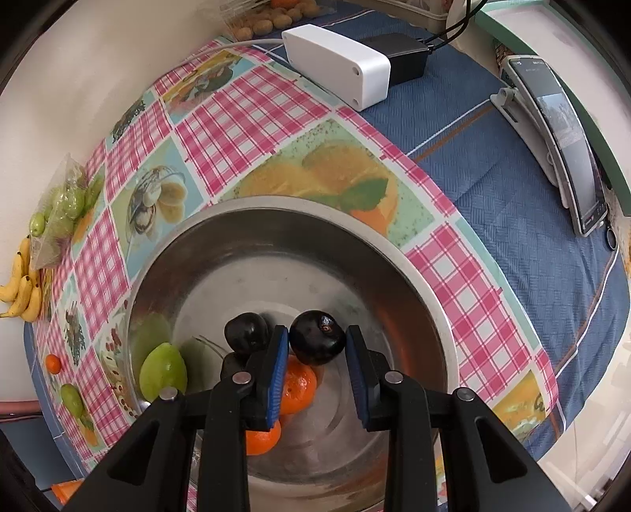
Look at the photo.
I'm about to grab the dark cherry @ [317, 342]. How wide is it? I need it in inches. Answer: My estimate is 1.1 in.
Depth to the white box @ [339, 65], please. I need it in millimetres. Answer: 132 mm.
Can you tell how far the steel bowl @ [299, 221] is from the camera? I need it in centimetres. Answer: Roughly 13.2 cm from the viewpoint.
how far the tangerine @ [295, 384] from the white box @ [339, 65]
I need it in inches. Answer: About 8.6 in.
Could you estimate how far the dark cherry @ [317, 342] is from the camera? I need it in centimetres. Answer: Somewhere near 11.4 cm.
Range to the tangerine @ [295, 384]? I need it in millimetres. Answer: Roughly 120 mm.
